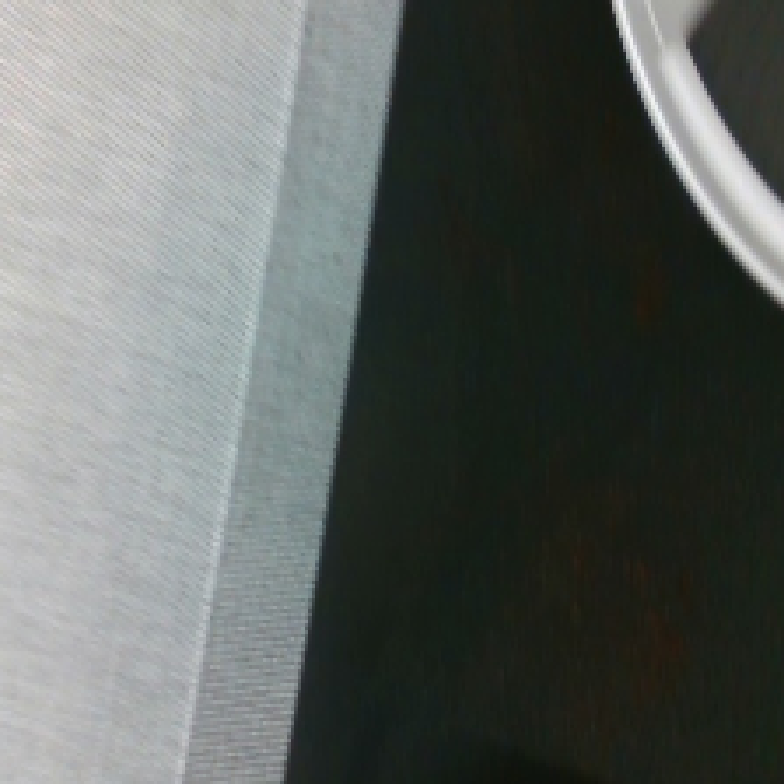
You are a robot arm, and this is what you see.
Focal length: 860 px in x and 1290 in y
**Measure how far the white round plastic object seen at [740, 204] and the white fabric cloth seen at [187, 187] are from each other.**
about 24 cm

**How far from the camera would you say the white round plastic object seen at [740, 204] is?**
about 36 cm

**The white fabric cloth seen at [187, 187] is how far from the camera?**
about 38 cm

